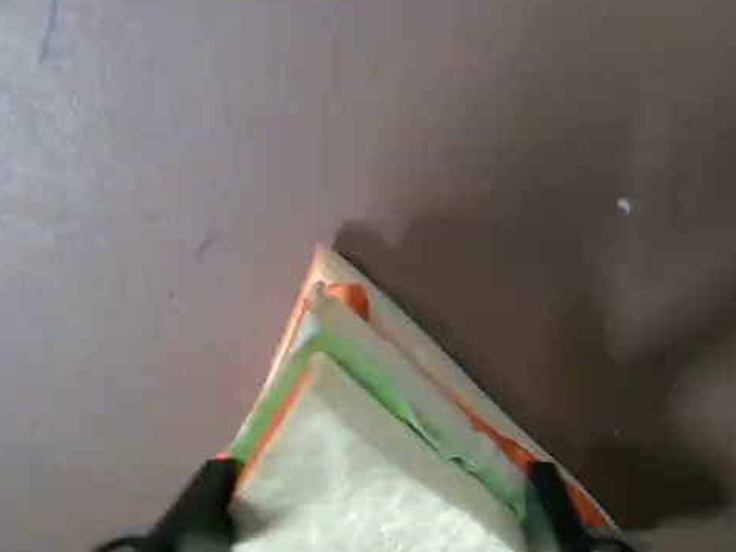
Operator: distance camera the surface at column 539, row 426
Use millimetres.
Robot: 177 mm
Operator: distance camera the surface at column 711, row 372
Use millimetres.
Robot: 158 mm
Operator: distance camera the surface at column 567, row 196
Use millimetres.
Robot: 136 mm
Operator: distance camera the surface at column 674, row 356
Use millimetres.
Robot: 157 mm
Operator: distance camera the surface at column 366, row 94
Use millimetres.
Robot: 129 mm
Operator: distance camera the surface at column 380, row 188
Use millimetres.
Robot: 141 mm
